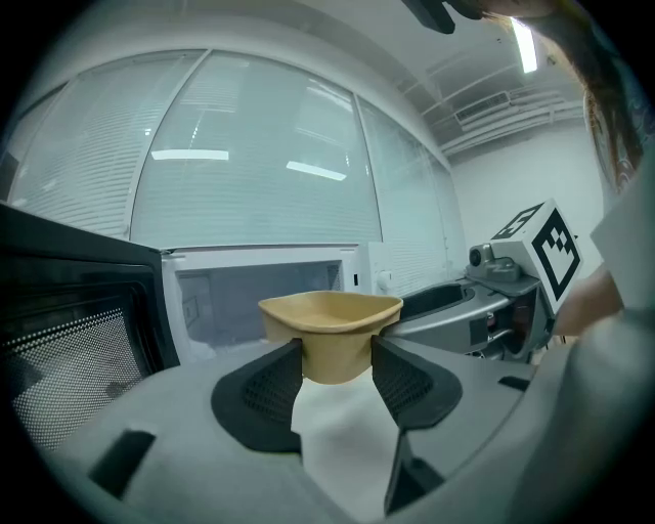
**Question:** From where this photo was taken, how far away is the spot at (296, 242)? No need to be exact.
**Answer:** Relative to the camera, the spot at (296, 242) sits at a depth of 58 cm.

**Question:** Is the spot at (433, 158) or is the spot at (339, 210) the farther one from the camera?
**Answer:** Comparing the spot at (339, 210) and the spot at (433, 158), the more distant object is the spot at (433, 158).

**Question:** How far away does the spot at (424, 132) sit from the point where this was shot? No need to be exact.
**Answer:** The distance from the camera to the spot at (424, 132) comes out to 155 cm.

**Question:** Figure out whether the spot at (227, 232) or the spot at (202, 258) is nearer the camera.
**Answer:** Depth-wise, of the spot at (202, 258) and the spot at (227, 232), the nearer is the spot at (202, 258).

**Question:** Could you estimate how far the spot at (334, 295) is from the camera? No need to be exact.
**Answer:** In this image, the depth of the spot at (334, 295) is roughly 18 cm.

